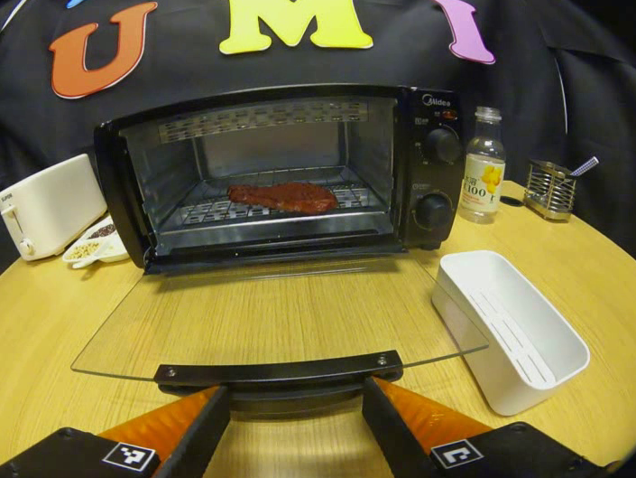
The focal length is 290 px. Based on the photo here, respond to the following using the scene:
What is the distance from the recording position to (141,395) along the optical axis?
14.6cm

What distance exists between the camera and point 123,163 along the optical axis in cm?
20.6

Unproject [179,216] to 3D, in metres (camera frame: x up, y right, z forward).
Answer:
(0.033, -0.160, 0.309)

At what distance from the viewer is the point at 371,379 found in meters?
0.136

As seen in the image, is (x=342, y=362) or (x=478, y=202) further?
(x=478, y=202)

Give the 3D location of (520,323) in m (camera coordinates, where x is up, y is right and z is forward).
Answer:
(-0.070, 0.162, 0.177)

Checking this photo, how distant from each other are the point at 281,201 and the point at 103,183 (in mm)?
175

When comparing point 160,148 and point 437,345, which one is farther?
point 160,148

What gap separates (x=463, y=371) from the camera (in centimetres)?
16.1

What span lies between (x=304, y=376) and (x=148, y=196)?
238mm

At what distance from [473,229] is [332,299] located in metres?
0.234

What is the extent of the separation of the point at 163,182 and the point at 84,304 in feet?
0.600

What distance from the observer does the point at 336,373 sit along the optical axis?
13.9cm

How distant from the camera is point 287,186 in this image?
316 millimetres

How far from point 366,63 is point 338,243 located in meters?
0.498

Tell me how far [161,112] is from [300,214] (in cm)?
16.4

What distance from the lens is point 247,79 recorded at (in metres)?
0.493

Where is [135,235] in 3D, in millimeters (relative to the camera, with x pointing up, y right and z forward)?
(8, -175, 239)

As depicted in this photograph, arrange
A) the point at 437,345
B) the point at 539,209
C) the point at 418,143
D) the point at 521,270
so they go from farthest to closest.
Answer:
the point at 539,209 > the point at 521,270 > the point at 418,143 > the point at 437,345

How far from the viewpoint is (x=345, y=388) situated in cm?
13.8

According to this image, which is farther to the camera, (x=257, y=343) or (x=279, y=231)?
(x=279, y=231)

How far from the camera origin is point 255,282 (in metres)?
0.267

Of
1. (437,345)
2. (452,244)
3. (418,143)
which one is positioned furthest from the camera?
(452,244)
